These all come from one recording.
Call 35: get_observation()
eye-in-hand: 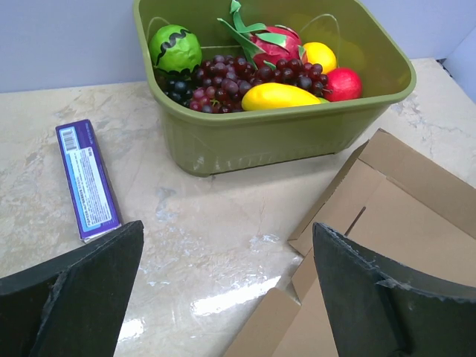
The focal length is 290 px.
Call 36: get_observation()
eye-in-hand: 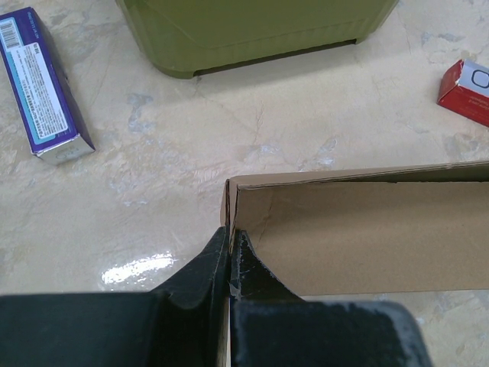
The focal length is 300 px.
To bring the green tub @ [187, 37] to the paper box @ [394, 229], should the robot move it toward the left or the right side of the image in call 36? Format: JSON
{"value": "right"}
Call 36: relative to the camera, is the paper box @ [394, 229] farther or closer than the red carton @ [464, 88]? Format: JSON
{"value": "closer"}
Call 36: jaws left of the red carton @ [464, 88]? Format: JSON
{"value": true}
